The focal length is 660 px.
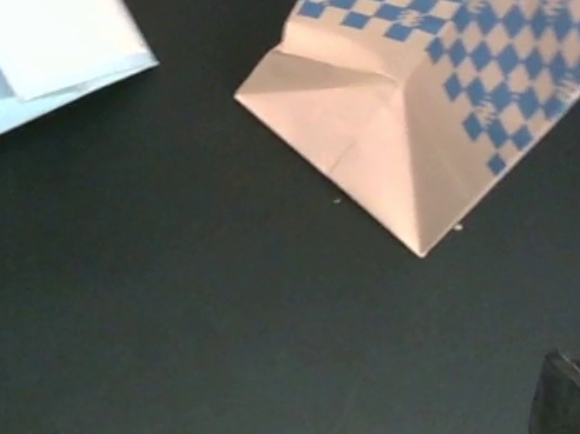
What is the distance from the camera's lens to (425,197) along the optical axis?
1.239 ft

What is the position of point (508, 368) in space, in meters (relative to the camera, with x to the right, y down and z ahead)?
(0.125, 0.087, 0.398)

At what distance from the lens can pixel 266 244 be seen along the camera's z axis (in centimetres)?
38.1

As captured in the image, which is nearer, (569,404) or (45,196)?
(569,404)

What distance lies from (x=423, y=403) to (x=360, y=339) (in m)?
0.05

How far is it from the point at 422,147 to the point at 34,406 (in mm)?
242

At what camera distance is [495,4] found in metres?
0.30

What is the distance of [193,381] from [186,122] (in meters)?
0.15

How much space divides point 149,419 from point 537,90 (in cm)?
23.8

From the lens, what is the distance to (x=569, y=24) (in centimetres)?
26.1

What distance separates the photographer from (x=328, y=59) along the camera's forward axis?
13.82 inches

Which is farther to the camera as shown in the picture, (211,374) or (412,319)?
(412,319)

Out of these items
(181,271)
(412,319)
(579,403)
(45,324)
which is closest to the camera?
(579,403)

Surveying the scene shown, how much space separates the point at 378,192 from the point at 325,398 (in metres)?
0.12

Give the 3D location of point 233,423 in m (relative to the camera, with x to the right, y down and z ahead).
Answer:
(-0.030, 0.105, 0.343)

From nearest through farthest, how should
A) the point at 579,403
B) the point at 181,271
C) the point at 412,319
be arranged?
the point at 579,403
the point at 181,271
the point at 412,319

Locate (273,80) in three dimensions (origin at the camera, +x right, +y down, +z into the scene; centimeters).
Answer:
(-1.0, -8.0, 37.9)

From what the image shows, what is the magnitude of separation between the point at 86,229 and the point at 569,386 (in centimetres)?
30.3

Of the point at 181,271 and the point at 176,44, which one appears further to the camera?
the point at 176,44

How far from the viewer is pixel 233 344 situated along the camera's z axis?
35.6cm

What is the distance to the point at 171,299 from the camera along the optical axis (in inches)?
13.96

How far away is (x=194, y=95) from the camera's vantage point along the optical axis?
1.315ft

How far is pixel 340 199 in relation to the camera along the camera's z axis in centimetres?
40.5
